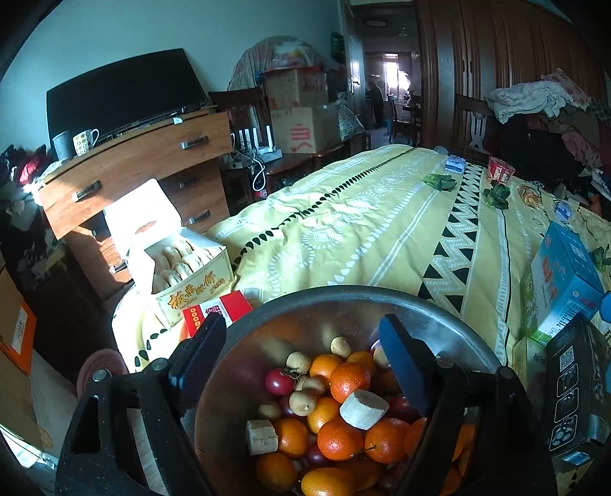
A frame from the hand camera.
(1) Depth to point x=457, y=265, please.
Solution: Close to 37.0 centimetres.
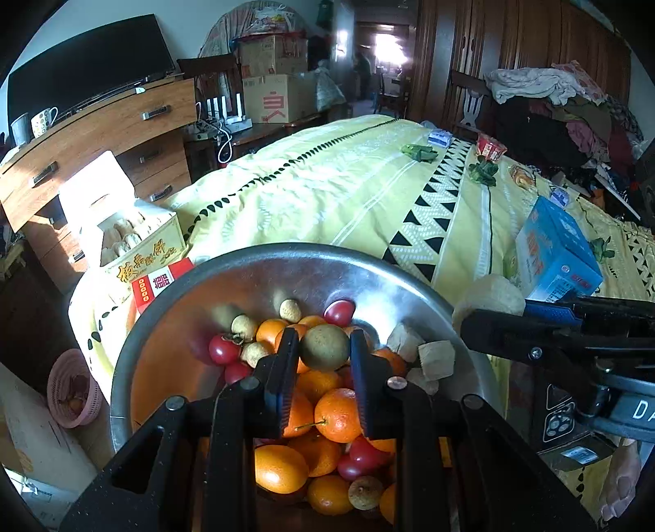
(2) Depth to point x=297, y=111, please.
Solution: Close to 134.6 centimetres.
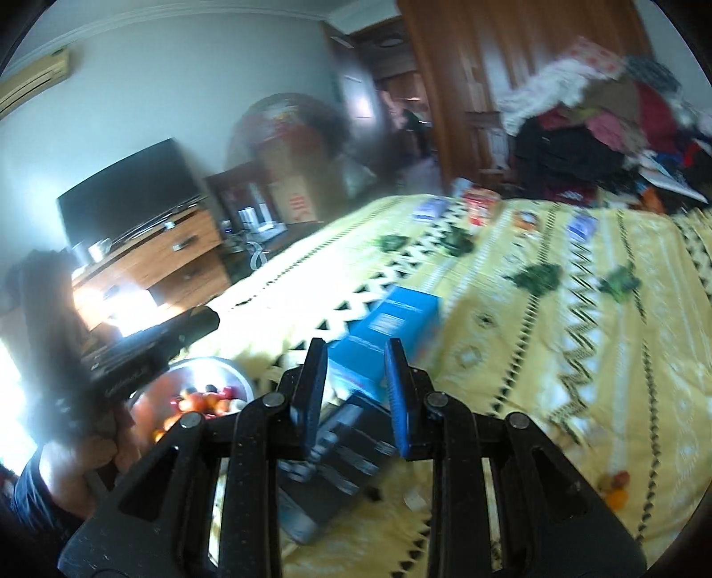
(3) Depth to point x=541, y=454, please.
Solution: Close to 5.1 centimetres.
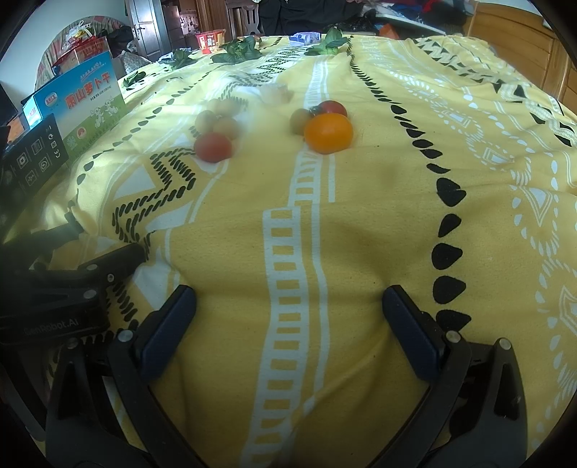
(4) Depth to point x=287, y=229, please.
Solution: Close to 10.5 centimetres.
